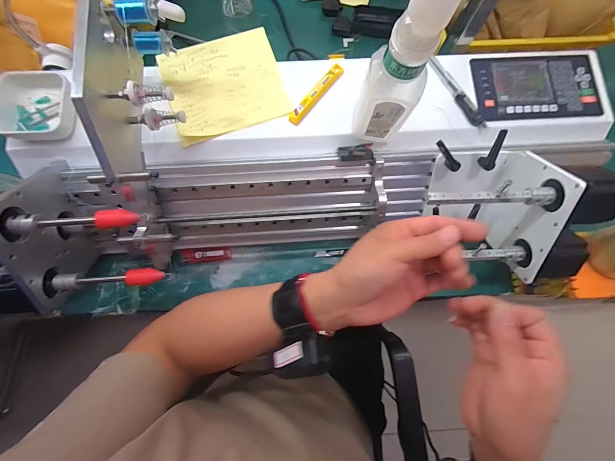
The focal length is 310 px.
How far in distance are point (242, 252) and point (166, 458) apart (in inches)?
11.52

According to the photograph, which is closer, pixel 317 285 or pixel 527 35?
pixel 317 285

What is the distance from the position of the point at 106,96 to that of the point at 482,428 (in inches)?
18.31

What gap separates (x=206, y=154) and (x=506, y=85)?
1.364ft

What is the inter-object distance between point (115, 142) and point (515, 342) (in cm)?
42.4

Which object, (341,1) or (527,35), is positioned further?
(341,1)

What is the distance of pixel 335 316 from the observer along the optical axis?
0.30 m

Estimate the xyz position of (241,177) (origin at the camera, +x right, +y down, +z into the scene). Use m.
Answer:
(-0.088, -0.071, 0.411)

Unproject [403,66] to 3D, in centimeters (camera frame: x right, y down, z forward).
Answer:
(8.7, -14.8, 27.8)

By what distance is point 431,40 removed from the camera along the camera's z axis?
25.4 cm

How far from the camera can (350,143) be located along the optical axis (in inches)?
16.03

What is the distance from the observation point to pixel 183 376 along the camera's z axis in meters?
0.34

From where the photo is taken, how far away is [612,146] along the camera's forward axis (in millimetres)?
414

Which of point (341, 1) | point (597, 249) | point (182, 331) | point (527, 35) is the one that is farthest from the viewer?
point (341, 1)

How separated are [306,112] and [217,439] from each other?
14.89 inches

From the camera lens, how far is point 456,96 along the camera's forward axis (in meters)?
0.41

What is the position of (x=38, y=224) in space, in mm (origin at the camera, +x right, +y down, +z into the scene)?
(-280, -6, 319)

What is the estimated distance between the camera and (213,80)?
1.345 ft

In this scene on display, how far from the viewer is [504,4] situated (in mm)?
472

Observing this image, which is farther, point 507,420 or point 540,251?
point 540,251

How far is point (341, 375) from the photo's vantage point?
1.951ft

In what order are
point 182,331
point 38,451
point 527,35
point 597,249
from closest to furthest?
point 38,451 → point 182,331 → point 597,249 → point 527,35

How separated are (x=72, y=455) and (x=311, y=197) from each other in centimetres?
35.4
